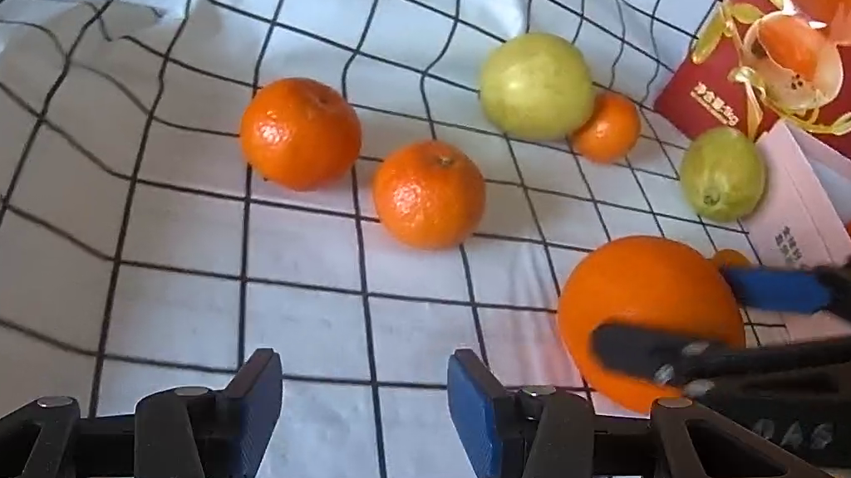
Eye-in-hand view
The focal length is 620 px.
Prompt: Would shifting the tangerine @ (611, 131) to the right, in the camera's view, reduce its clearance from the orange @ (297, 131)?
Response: no

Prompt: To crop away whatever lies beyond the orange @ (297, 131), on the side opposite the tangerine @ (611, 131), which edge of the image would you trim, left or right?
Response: left

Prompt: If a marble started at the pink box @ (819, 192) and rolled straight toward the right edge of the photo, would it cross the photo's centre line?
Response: no

